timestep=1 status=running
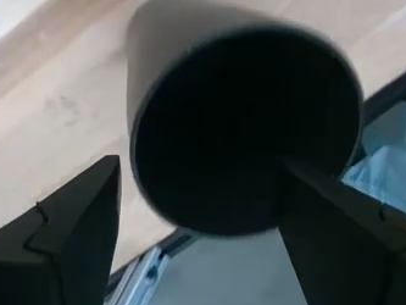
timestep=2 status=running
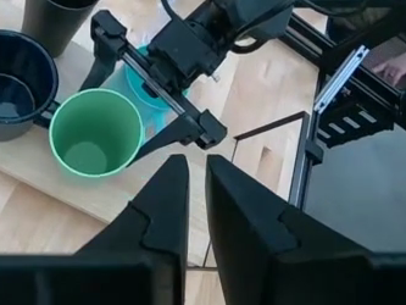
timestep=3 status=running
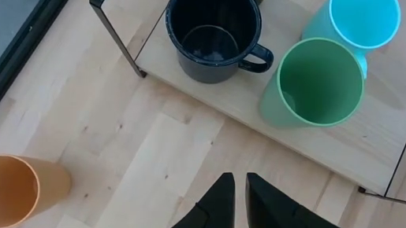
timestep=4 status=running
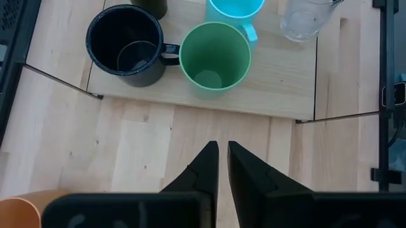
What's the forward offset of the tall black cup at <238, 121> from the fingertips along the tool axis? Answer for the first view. Roughly 76 mm.
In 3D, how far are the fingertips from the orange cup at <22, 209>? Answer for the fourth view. Approximately 379 mm.
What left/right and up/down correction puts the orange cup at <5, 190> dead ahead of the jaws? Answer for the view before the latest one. That's 269 mm left and 106 mm down.
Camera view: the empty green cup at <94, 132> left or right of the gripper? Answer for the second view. Going by the photo, left.
